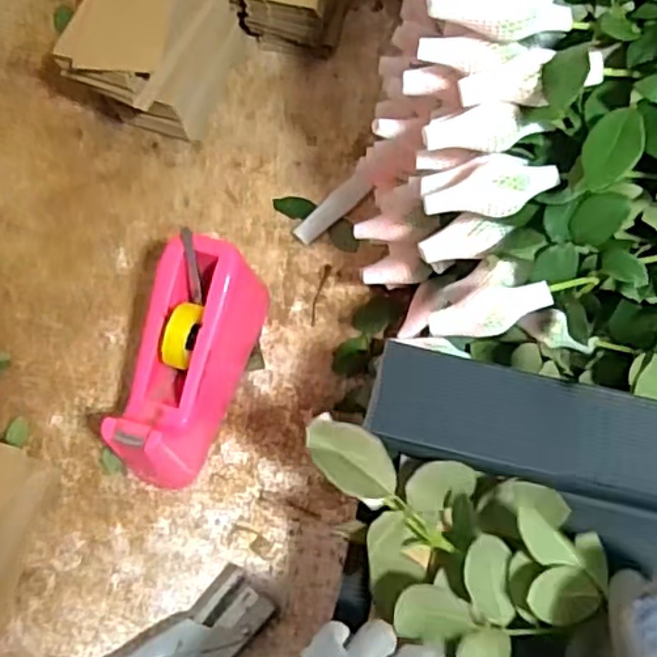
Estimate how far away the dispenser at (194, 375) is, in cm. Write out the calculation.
Edges: (228, 241), (141, 480)
Physical span ~ 21.7 cm
Span in the image = sqrt((228 - 141)**2 + (480 - 241)**2) = 254 px
Focal length ~ 730 px
Depth = focal length * physical span / span in the image = 730 * 21.7 / 254 = 62.4 cm
